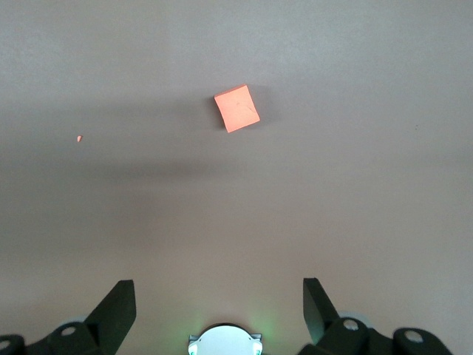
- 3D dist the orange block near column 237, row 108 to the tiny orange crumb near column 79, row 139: 31.4 centimeters
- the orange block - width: 5.8 centimeters
